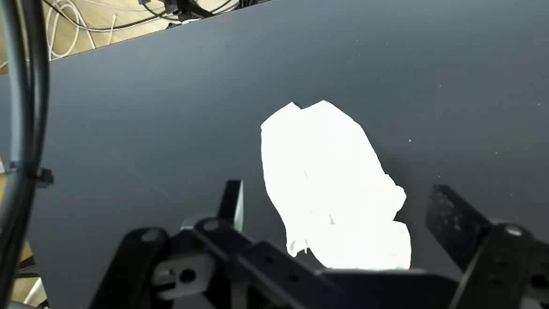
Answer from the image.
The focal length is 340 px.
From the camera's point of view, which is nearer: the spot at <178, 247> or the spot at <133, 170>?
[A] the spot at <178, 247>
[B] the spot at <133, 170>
[A] the spot at <178, 247>
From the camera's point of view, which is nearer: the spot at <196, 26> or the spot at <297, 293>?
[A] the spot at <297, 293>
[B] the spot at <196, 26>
[A] the spot at <297, 293>
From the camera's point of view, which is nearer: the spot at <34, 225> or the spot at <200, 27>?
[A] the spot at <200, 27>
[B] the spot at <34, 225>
[A] the spot at <200, 27>
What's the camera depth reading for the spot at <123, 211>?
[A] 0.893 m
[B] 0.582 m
[B] 0.582 m
